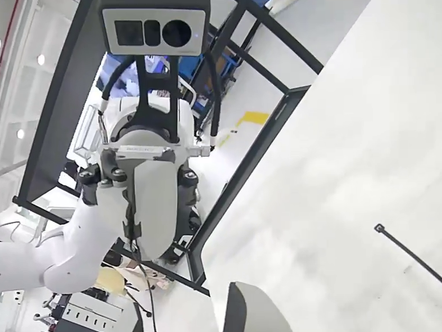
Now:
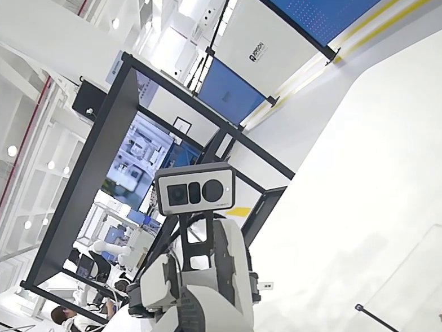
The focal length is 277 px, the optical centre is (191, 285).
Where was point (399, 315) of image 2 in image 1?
[423, 239]
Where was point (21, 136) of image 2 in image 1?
[5, 25]
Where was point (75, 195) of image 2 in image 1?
[63, 94]
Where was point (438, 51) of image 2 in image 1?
out of view
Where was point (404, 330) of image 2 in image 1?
[426, 258]
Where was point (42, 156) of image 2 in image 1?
[30, 49]
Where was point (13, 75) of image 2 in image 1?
out of view
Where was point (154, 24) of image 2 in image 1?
out of view
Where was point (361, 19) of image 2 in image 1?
out of view
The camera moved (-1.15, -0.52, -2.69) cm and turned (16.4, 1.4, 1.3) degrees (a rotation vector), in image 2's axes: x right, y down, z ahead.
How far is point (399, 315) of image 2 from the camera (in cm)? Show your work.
In image 1: (423, 239)
Lens distortion: too large to triangulate
Estimated depth ≈ 22.2 cm
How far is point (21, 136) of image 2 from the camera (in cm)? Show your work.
In image 1: (5, 25)
Lens distortion: too large to triangulate
Estimated depth ≈ 353.0 cm
